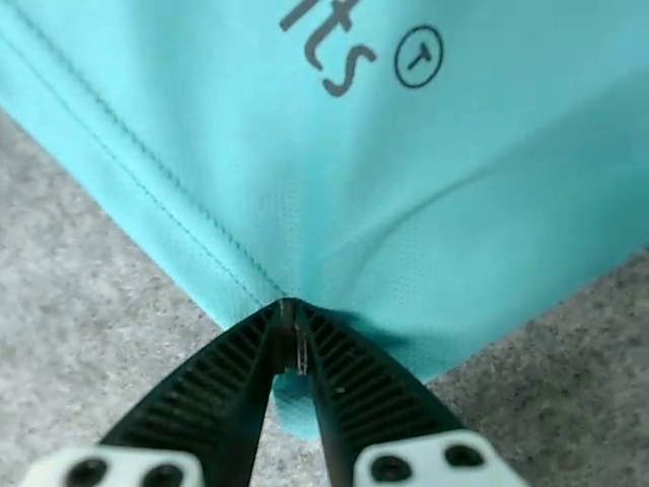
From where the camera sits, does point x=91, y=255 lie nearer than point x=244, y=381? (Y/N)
N
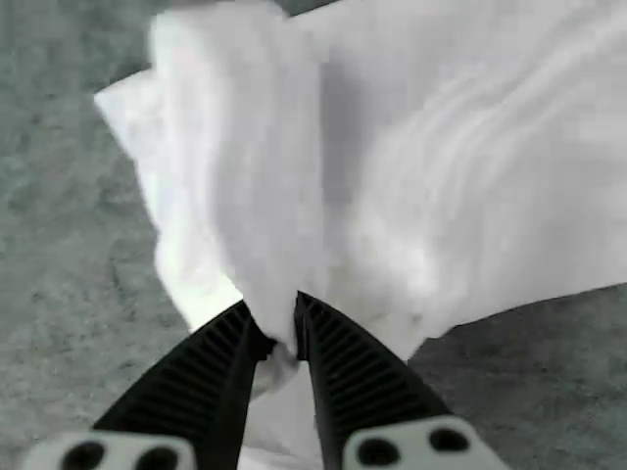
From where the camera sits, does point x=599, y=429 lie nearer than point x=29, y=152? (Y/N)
N
